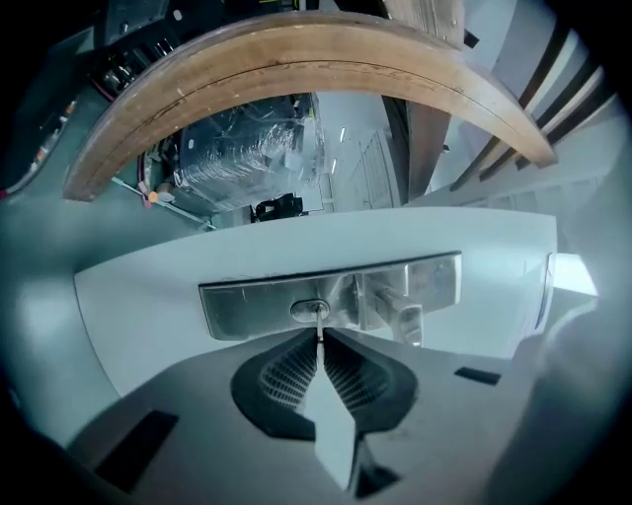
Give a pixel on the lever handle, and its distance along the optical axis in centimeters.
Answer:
(400, 317), 11.4 centimeters

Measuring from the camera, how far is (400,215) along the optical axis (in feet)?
0.497

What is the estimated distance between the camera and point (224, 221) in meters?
1.543

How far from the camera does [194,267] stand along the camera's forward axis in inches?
5.85

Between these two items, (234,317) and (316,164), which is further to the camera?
(316,164)

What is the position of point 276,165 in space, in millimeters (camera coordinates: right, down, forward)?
(-219, -461, 702)

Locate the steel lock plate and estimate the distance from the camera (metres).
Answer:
[248,309], 0.149 metres

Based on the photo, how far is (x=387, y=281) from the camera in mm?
150

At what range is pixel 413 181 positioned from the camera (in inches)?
45.93

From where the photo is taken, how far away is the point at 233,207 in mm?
1098

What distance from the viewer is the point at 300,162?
719 millimetres

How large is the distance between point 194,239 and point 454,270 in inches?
12.92

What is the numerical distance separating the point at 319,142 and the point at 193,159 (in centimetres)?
67.0

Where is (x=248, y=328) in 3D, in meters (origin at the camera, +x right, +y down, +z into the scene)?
(-0.079, 0.087, 0.151)

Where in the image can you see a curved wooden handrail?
(297, 54)

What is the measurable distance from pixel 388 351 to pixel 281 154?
82.8 cm

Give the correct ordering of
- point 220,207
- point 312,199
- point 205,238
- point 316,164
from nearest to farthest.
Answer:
point 205,238, point 316,164, point 220,207, point 312,199

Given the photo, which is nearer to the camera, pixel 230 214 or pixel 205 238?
pixel 205 238

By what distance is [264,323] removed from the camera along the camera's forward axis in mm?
151

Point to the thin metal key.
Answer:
(319, 326)

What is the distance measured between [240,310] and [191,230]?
4.266 feet
